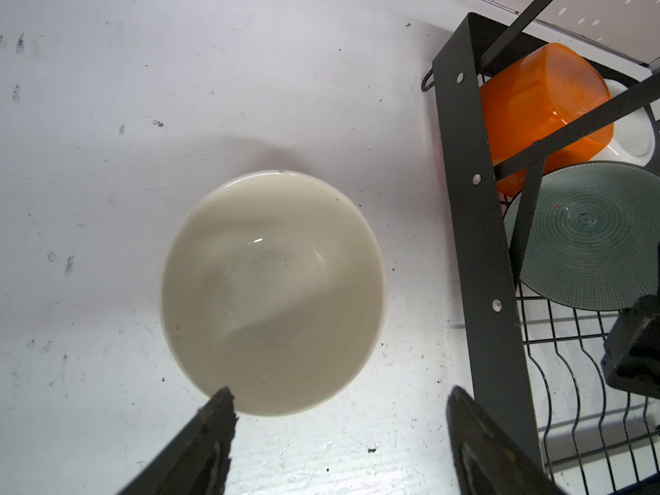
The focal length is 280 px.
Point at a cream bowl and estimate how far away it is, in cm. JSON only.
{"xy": [275, 294], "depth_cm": 20.1}
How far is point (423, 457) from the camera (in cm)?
22.2
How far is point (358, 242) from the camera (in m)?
0.17
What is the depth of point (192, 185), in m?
0.21
